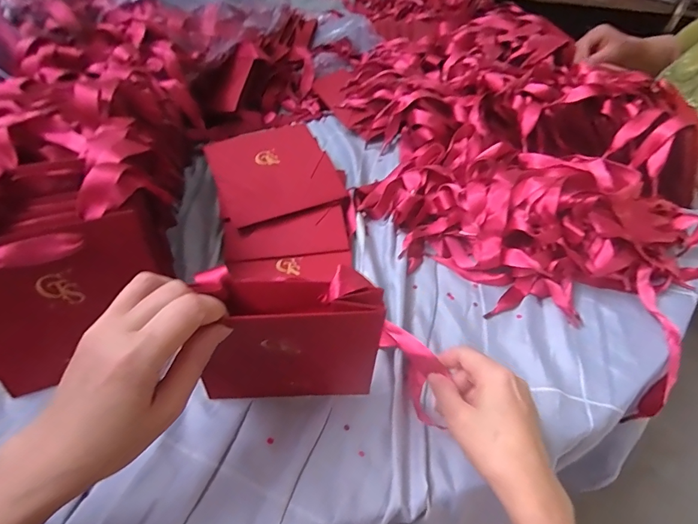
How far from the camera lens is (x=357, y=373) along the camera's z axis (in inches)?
12.49

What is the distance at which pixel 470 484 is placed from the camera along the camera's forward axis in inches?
12.38

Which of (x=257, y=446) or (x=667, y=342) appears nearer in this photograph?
(x=257, y=446)

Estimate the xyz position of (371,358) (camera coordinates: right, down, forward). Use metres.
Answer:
(0.017, 0.073, 0.301)

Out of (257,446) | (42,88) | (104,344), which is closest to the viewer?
(104,344)

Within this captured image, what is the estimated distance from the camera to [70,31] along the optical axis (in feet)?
1.700

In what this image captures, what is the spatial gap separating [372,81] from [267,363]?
500mm

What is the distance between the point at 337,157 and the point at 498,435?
444 mm

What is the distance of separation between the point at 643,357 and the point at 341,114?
0.520m

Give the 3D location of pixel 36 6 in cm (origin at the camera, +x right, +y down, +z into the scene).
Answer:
(-40.7, -33.1, 53.1)

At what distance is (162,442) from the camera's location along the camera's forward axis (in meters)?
0.311

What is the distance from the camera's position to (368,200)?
510mm

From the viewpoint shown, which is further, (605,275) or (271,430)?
(605,275)

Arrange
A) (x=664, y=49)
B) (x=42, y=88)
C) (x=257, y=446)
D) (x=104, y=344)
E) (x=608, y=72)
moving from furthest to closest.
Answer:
(x=664, y=49)
(x=608, y=72)
(x=42, y=88)
(x=257, y=446)
(x=104, y=344)

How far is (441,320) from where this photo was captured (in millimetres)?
418

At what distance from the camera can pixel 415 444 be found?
330mm

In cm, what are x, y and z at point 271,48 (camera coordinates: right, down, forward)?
(-12.7, -35.1, 67.2)

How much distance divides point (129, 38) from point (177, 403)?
0.500m

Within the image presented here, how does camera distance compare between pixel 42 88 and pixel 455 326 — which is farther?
pixel 42 88

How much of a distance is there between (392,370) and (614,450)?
34.7 centimetres

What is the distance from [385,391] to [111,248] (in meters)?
0.254

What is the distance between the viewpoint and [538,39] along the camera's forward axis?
24.47 inches

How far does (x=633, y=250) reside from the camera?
445mm
